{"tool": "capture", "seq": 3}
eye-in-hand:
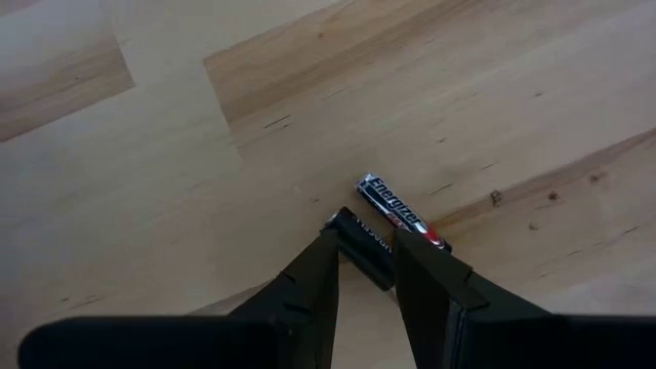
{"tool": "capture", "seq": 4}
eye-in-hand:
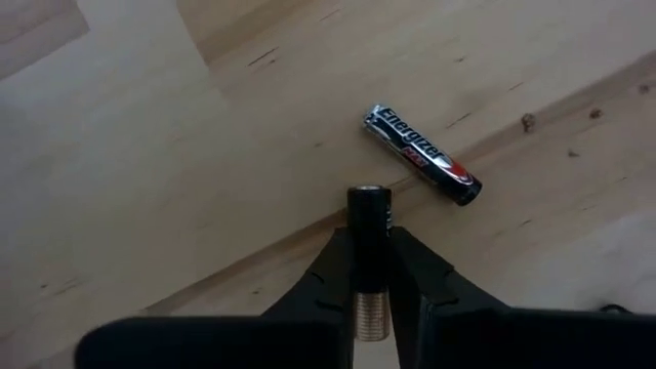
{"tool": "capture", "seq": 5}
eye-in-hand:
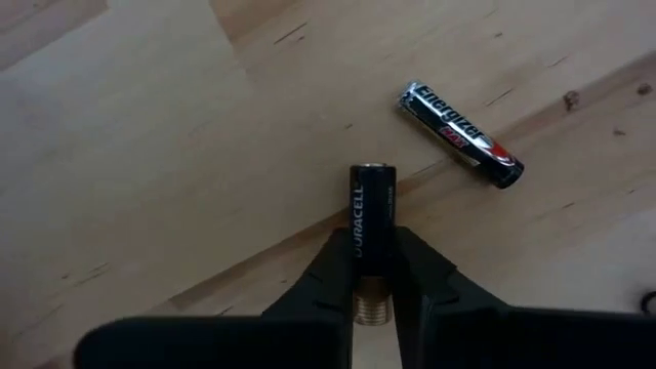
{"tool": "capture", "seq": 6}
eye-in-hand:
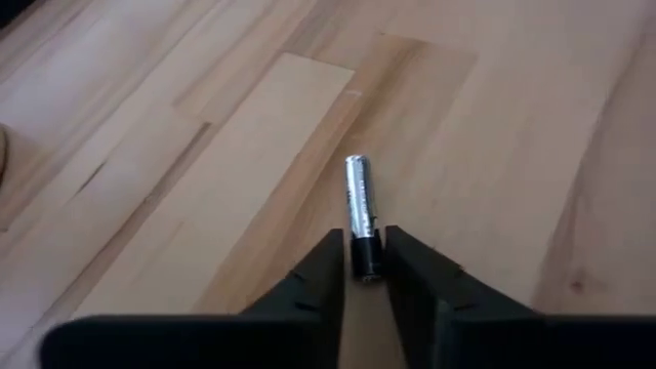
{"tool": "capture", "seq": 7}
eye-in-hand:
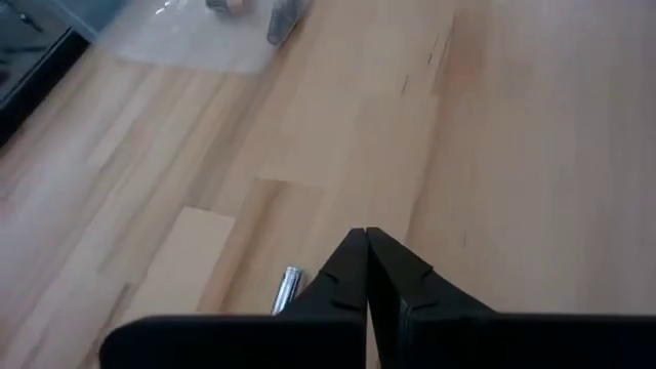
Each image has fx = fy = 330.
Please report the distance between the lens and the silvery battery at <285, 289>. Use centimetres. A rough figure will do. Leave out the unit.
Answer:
16
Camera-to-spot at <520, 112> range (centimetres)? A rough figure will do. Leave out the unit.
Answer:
17
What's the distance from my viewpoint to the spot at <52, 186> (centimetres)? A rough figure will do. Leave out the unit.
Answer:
26
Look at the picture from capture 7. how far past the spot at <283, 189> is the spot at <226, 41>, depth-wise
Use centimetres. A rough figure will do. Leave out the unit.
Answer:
10
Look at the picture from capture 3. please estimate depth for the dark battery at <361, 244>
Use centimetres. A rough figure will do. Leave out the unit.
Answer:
12
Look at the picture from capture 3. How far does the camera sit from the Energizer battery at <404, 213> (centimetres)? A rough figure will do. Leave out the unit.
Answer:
12
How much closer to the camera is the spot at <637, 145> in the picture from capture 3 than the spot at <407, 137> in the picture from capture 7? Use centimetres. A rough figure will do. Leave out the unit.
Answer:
5
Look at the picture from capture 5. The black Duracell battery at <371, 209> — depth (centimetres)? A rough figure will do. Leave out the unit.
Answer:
10
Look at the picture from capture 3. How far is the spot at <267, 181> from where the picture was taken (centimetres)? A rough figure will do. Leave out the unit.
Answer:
13
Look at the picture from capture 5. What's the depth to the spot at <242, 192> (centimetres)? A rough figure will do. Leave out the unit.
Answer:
11
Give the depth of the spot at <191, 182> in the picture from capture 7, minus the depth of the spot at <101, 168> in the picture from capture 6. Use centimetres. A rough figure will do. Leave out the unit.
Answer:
5
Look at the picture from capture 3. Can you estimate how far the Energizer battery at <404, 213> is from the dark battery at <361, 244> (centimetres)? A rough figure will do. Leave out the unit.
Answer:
2
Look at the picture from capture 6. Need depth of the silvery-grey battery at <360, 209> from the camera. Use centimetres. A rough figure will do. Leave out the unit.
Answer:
12
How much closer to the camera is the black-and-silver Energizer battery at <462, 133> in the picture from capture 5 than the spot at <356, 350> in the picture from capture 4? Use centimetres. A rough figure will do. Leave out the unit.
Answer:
2
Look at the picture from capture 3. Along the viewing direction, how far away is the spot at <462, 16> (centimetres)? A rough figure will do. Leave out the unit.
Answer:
13
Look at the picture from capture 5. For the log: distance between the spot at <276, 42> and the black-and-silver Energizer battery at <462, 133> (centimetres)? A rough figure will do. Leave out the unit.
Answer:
6
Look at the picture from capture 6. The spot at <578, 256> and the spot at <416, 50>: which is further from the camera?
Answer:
spot at <416, 50>
